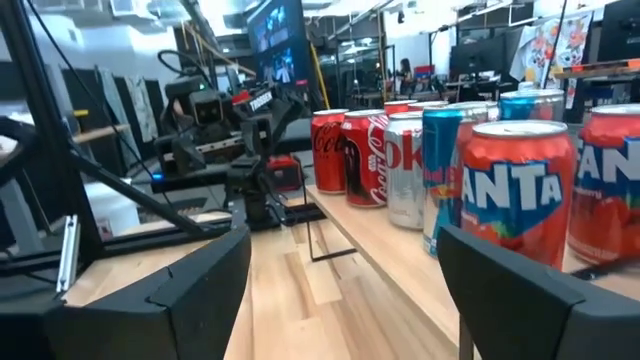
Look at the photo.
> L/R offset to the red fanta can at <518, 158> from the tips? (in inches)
right by 4.3 inches
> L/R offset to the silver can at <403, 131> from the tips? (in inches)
right by 3.0 inches
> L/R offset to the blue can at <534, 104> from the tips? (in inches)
right by 7.4 inches
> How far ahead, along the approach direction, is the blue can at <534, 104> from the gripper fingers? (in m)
about 0.205 meters
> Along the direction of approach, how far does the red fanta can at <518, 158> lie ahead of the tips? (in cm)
about 9.1 centimeters
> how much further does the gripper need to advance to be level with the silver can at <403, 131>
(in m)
about 0.227 meters
